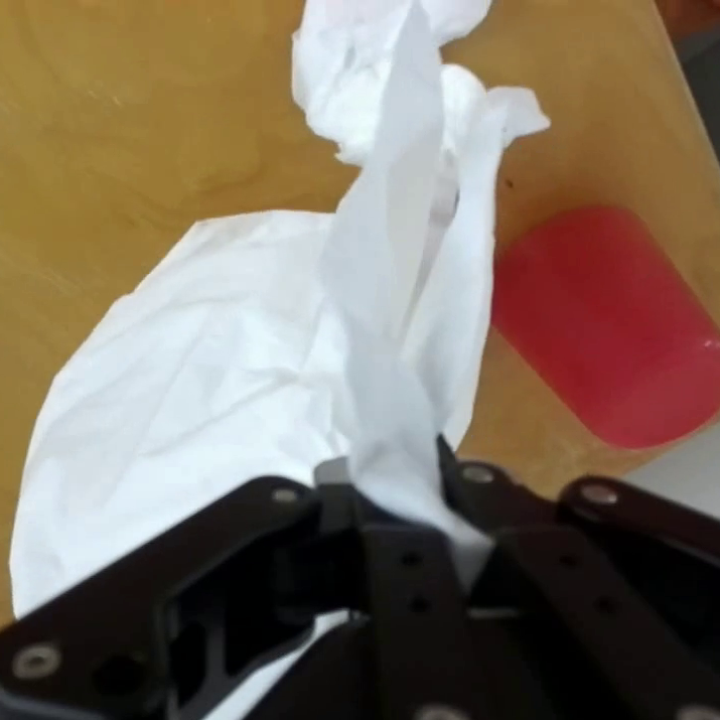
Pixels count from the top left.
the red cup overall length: 10.3 cm
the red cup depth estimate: 28.4 cm
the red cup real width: 6.6 cm
